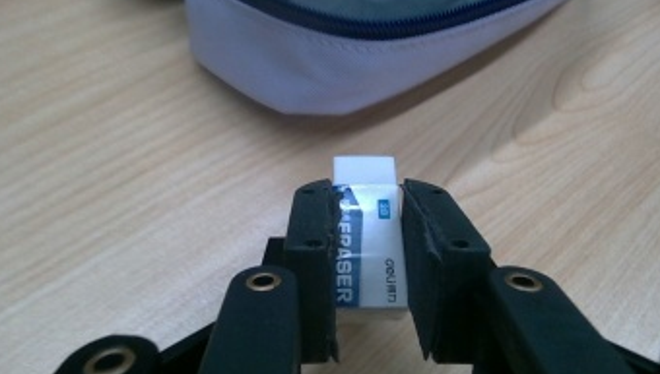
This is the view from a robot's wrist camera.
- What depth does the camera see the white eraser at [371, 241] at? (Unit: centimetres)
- 10.3 centimetres
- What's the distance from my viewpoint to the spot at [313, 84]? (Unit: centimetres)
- 13.2 centimetres
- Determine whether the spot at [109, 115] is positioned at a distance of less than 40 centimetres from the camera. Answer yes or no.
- yes
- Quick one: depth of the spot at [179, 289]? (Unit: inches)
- 4.9 inches
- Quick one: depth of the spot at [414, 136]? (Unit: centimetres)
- 16.5 centimetres
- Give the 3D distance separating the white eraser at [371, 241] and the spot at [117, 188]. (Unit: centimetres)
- 9.4 centimetres
